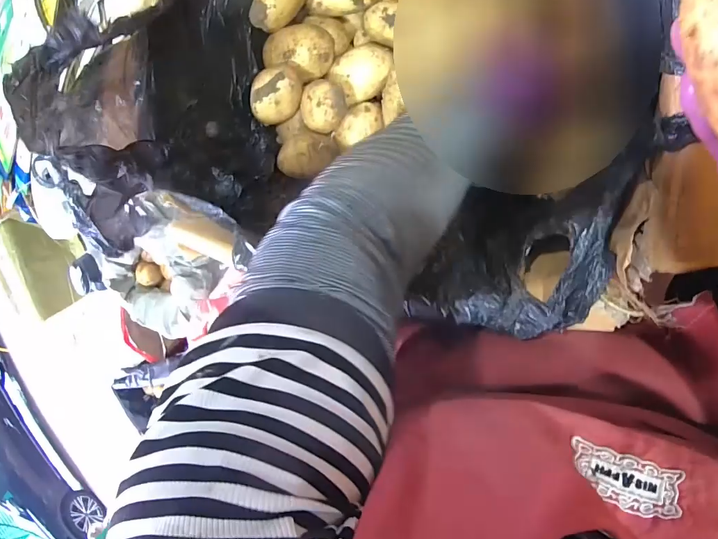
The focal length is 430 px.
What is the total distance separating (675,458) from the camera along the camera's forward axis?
5.94 inches

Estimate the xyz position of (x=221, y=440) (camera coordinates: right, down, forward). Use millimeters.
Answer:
(-54, 61, 143)

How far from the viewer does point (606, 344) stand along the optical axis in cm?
28.9

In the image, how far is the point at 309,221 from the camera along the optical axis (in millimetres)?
242

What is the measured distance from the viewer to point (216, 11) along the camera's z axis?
17.13 inches

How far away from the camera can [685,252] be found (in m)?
0.212

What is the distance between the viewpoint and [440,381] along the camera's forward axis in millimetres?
350

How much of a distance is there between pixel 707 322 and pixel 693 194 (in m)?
0.134

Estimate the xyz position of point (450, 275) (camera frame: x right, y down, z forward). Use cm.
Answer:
(7.4, 0.5, 33.9)

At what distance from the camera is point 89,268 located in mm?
921

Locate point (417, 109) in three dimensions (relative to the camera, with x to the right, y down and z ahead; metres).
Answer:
(0.065, -0.196, 0.497)

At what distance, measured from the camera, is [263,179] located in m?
0.499

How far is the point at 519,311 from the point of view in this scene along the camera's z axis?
0.292 meters
